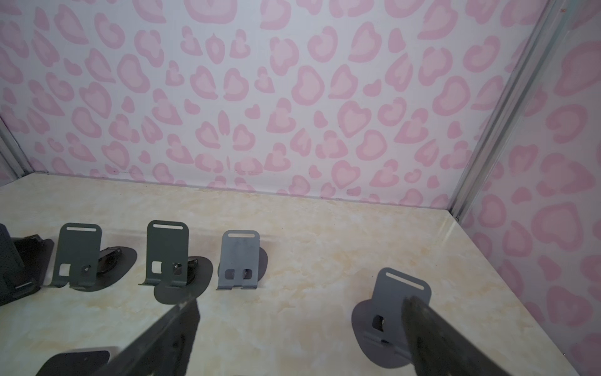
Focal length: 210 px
- By how much should the gripper move forward to bring its tips level with the dark stand located at (168, 251)?
- 162 mm
- The dark stand located at (168, 251) is on the left or the right of the end effector?
- Left
